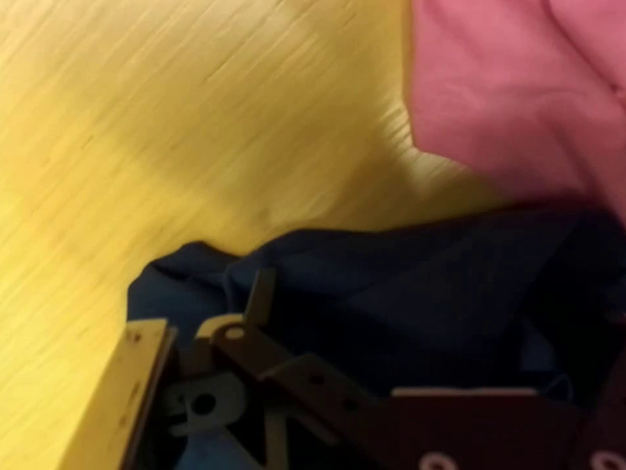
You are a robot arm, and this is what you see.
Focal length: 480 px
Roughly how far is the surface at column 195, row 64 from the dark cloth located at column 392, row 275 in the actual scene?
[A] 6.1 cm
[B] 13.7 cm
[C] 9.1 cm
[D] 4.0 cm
[C]
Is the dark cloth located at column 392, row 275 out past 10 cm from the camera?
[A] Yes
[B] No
[A]
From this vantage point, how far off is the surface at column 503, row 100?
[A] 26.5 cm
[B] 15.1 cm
[B]
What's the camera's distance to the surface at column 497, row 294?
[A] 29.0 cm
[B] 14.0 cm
[B]
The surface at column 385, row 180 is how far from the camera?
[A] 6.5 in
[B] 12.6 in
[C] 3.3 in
[A]
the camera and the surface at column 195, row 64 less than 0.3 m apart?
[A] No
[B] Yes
[B]
